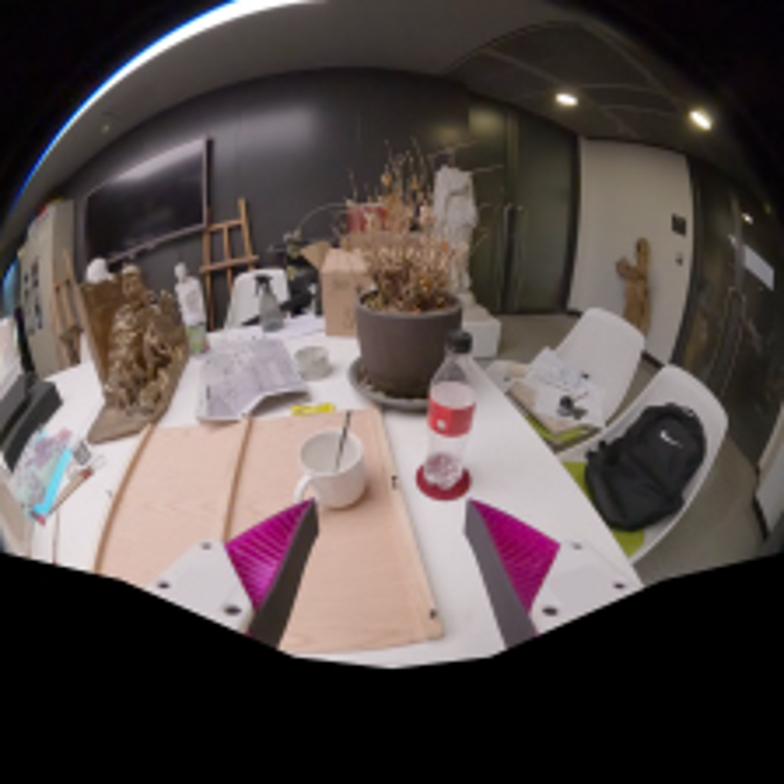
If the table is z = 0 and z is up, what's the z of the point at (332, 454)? 50 mm
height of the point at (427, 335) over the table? 165 mm
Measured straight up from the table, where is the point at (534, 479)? 0 mm
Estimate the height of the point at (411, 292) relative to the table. 231 mm
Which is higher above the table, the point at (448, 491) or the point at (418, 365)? the point at (418, 365)
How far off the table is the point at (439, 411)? 158 mm
